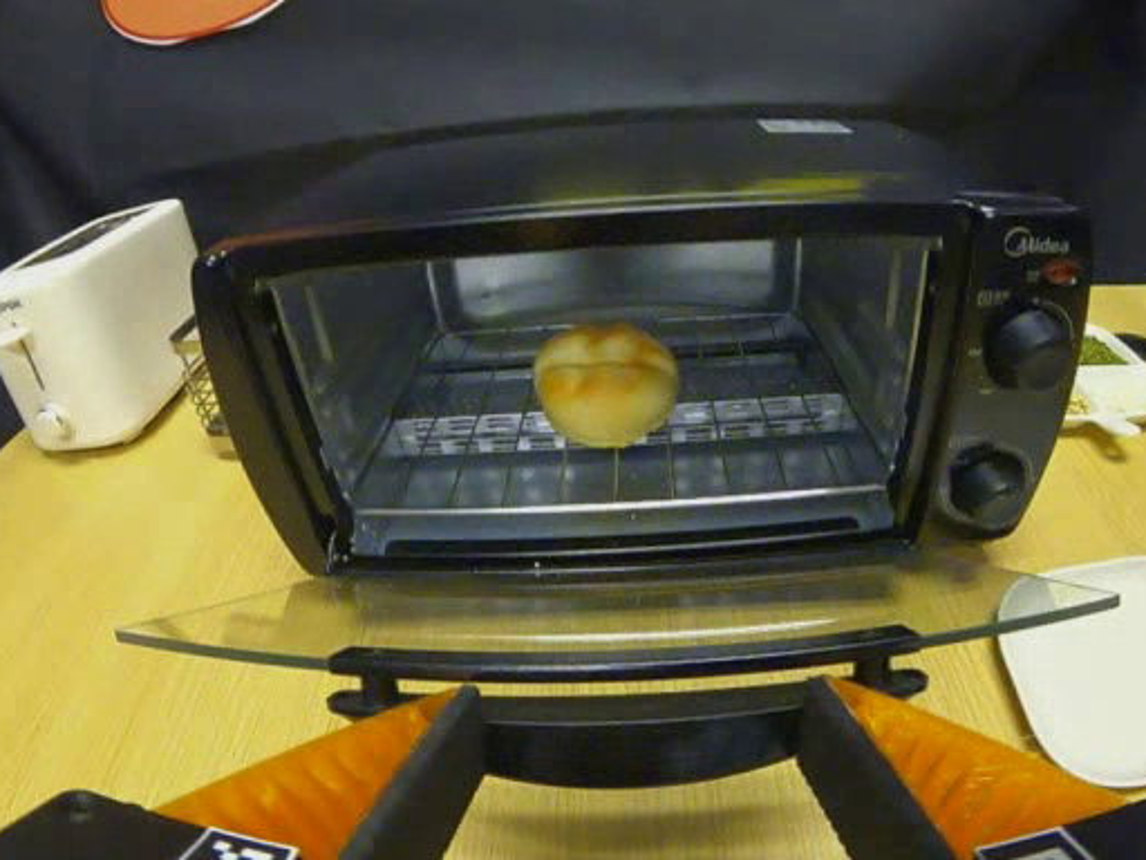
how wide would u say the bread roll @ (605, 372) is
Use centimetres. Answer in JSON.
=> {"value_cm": 6.3}
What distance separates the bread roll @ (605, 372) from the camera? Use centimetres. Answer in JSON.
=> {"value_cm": 31.4}
